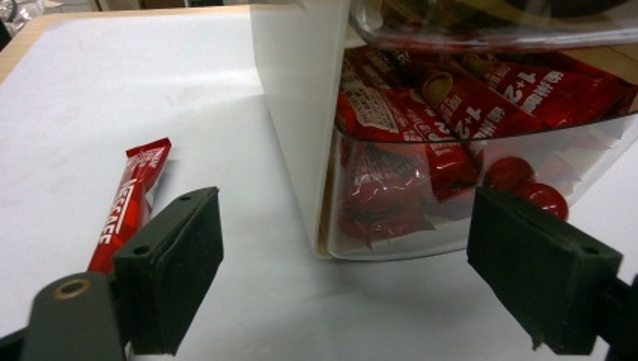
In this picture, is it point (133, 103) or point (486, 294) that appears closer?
point (486, 294)

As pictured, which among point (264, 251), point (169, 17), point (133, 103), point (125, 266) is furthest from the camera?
point (169, 17)

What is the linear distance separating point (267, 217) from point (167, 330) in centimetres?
9.7

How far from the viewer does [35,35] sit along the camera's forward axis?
0.327m

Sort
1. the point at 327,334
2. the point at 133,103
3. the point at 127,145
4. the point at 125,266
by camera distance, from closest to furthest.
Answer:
the point at 125,266 < the point at 327,334 < the point at 127,145 < the point at 133,103

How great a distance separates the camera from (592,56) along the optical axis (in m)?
0.120

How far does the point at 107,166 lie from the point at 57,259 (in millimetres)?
59

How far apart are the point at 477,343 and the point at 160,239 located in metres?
0.123

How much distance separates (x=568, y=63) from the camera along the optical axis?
0.394ft

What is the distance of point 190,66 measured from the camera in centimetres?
26.2

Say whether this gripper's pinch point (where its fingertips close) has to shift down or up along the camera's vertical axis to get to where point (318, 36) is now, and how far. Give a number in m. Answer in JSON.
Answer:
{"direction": "up", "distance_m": 0.039}

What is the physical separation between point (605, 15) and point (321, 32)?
63 mm

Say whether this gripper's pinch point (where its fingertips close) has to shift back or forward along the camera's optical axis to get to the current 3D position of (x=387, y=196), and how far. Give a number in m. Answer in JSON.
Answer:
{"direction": "back", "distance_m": 0.022}

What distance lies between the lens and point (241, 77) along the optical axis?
255 mm

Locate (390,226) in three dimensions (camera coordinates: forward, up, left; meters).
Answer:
(0.118, -0.017, -0.026)

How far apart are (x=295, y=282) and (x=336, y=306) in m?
0.020

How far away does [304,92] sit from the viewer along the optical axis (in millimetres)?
85

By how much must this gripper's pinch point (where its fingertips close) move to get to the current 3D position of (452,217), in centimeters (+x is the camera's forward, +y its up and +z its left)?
(-0.7, -0.5, -3.4)

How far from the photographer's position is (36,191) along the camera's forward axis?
168mm

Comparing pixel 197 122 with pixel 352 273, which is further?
pixel 197 122

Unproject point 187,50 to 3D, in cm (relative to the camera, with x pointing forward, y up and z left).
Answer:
(28.2, 11.3, 11.4)

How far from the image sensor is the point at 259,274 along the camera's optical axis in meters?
0.142

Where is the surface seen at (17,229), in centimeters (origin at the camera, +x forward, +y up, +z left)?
(15.2, -2.3, 14.1)

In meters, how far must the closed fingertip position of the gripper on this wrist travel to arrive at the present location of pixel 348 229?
0.009

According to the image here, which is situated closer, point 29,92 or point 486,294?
point 486,294

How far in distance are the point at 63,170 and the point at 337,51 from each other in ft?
0.597

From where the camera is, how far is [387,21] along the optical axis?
67 millimetres
